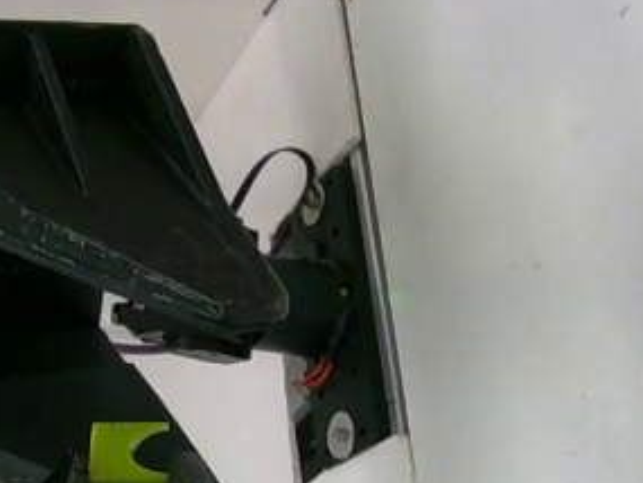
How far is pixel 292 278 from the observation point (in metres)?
0.566

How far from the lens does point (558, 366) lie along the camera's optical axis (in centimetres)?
42.7

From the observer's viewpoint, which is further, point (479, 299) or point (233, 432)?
point (233, 432)

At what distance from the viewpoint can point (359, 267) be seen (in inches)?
22.77

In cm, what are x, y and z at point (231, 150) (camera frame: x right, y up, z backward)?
(-8.1, 7.9, -80.0)

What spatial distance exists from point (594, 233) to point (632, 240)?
0.87 inches

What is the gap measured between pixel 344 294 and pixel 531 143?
16.1 centimetres

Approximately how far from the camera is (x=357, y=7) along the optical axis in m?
0.649

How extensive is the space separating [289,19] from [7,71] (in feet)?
1.858

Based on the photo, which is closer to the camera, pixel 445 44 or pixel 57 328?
pixel 57 328

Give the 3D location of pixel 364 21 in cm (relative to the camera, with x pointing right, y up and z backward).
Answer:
(2.6, 14.7, -63.9)

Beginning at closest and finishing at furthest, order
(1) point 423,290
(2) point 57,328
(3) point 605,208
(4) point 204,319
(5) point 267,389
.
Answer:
(4) point 204,319 → (2) point 57,328 → (3) point 605,208 → (1) point 423,290 → (5) point 267,389

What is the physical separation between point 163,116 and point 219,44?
0.636 metres

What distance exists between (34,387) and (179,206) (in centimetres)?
6.0

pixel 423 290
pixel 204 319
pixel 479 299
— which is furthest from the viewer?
pixel 423 290

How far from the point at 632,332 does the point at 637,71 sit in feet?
0.372

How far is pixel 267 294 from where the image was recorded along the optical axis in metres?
0.151

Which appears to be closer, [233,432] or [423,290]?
[423,290]

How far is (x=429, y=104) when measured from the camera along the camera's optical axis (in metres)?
0.554

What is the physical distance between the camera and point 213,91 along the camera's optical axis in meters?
0.851

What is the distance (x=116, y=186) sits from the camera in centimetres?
16.7

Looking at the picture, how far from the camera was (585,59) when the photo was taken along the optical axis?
17.75 inches

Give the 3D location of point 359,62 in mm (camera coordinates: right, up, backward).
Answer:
(23, 120, -636)
